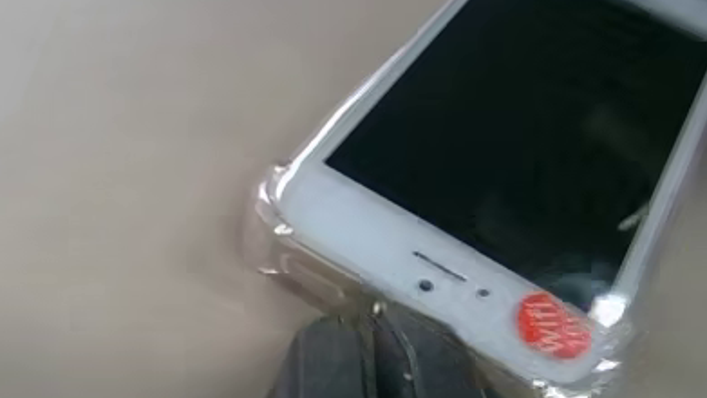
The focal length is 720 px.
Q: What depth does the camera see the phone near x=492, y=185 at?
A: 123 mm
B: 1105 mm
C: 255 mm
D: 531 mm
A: A
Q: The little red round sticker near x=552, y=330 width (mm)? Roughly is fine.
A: 12 mm
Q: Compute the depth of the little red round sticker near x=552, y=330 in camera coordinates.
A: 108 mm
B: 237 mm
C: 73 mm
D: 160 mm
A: A
